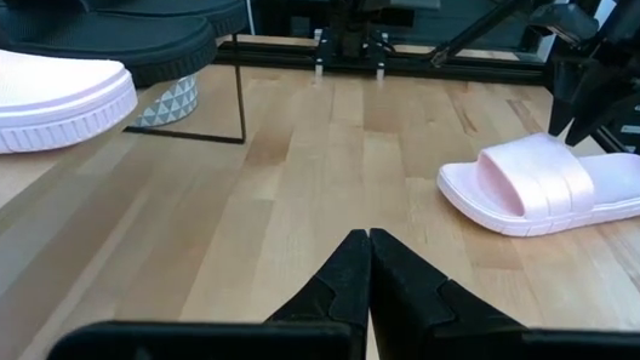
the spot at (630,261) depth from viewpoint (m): 0.35
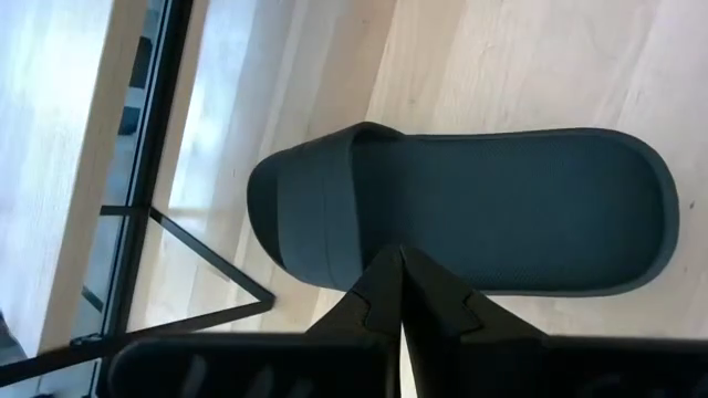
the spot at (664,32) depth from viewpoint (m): 0.17
